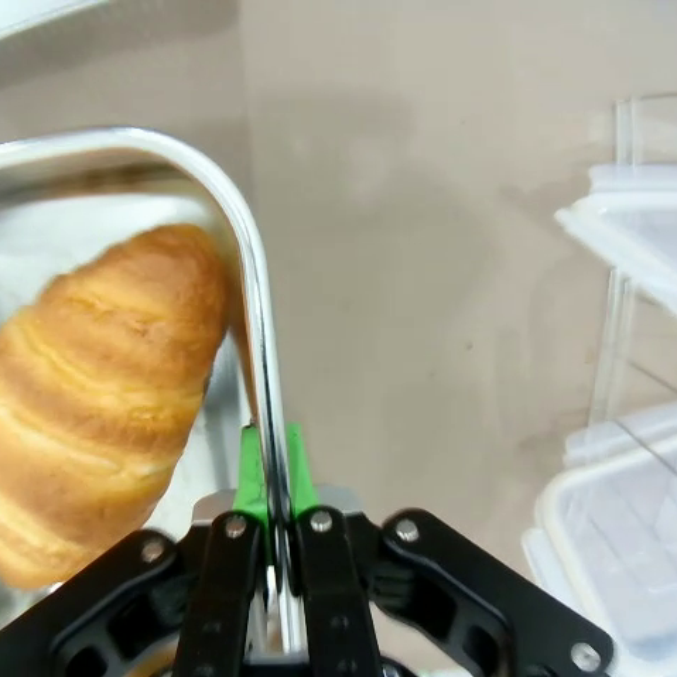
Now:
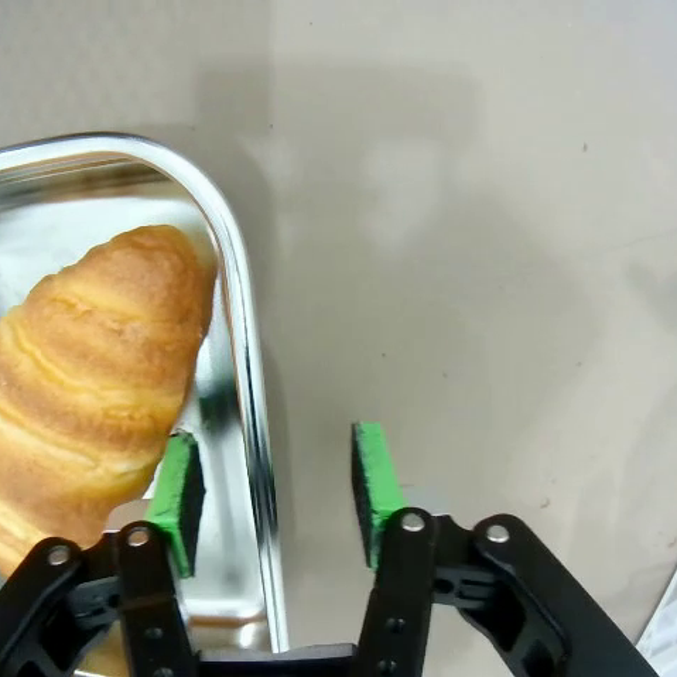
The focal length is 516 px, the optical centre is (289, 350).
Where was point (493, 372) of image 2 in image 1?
[422, 252]
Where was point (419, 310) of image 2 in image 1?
[374, 216]
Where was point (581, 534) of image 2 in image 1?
[502, 370]
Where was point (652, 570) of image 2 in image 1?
[569, 410]
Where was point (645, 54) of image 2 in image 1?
[507, 61]
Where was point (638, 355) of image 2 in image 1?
[518, 242]
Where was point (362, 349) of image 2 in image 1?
[344, 240]
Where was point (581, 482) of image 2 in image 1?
[493, 329]
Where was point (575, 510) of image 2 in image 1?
[494, 350]
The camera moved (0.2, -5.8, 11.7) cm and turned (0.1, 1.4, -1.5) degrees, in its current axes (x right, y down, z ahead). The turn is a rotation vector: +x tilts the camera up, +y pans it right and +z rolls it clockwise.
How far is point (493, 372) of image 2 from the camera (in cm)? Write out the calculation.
In image 1: (422, 252)
Lens distortion: too large to triangulate
Depth by eye ≈ 15.5 cm
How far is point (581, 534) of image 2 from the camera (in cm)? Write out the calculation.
In image 1: (502, 370)
Lens distortion: too large to triangulate
Depth by eye ≈ 17.4 cm
